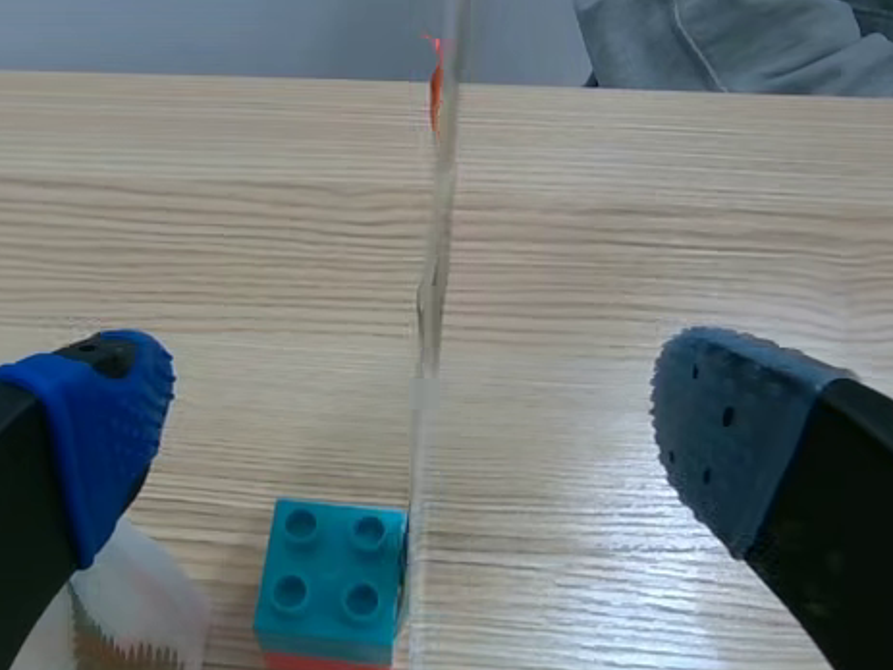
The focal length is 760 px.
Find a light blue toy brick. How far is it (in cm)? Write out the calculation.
Position in the image: (332, 578)
Opposite edges: (323, 657), (338, 503)
Size in pixels = sqrt((338 - 323)^2 + (657 - 503)^2) = 155 px
Actual size ≈ 3.5 cm
Distance from the camera = focal length * actual size / size in pixels = 760 * 3.5 / 155 = 17.2 cm
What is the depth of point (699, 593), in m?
0.21
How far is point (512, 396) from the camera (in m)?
0.25
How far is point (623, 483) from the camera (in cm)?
23.0
